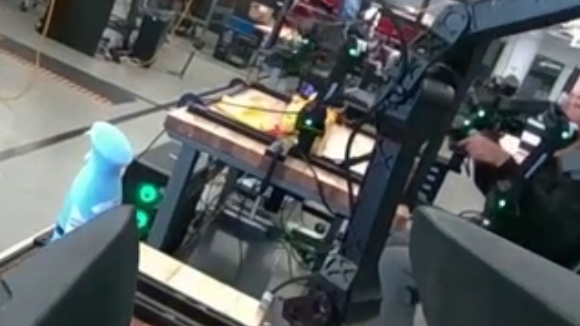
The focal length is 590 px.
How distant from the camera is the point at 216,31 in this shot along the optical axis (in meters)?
5.723

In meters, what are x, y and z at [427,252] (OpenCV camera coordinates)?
(0.022, 0.015, 0.102)

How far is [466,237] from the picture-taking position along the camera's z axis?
0.310 feet

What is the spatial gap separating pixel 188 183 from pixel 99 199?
1.364 metres

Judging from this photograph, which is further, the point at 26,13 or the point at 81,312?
the point at 26,13

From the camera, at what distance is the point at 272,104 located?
94.67 inches

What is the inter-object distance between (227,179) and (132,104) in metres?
2.307

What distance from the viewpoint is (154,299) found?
0.791m

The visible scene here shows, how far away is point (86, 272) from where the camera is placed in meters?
0.075

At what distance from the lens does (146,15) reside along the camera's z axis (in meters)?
5.685

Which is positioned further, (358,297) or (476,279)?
(358,297)

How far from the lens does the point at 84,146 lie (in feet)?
12.144

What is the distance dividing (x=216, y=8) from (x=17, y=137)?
9.086ft

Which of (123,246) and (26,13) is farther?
(26,13)

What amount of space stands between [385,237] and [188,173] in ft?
4.245

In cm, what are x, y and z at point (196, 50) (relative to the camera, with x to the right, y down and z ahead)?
(-94.7, -113.0, 579.2)

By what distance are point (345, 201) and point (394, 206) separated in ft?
3.407

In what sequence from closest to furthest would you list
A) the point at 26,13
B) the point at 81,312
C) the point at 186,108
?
the point at 81,312 < the point at 186,108 < the point at 26,13

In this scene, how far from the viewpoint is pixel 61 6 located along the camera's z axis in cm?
547.4

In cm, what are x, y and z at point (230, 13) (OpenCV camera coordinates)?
(-58.6, -145.4, 565.0)

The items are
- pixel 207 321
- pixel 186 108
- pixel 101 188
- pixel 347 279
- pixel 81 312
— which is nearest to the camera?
pixel 81 312

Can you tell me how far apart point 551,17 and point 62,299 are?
1.940ft

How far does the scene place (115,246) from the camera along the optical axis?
0.087 metres
